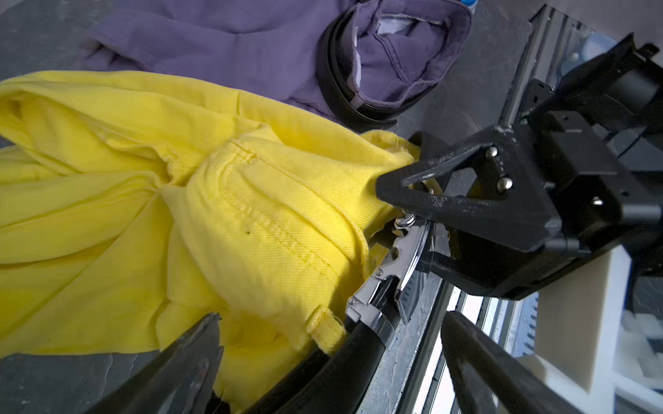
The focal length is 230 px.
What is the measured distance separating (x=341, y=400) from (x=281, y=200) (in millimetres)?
96

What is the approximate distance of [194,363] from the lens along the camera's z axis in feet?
0.262

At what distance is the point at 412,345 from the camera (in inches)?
10.95

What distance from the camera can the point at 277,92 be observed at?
0.302m

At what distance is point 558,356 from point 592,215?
6.1cm

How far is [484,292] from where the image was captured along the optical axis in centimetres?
14.8

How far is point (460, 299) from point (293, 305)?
25.4 cm

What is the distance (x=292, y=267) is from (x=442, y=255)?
95 millimetres

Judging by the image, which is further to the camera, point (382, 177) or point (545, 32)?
point (545, 32)

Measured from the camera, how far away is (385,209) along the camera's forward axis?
0.481 feet

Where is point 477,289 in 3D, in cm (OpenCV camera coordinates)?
(9.2, 4.8, 14.9)

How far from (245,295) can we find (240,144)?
0.096 meters

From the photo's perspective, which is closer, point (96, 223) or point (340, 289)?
point (340, 289)

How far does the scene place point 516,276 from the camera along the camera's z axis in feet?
0.423

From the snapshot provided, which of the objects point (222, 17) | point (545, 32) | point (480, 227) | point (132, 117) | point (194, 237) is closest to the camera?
point (480, 227)

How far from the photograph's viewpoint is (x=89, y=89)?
21.0cm

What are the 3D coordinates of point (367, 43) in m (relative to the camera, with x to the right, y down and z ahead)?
(0.054, -0.230, 0.341)

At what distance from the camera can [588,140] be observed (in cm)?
10.8

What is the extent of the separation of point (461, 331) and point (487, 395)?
0.017m

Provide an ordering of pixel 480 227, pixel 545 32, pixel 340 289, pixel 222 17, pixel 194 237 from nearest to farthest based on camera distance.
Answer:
1. pixel 480 227
2. pixel 340 289
3. pixel 194 237
4. pixel 222 17
5. pixel 545 32

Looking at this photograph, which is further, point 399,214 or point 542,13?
point 542,13

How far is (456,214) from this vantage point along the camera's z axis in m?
0.117

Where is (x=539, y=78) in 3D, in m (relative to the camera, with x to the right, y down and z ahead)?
(0.370, -0.214, 0.405)
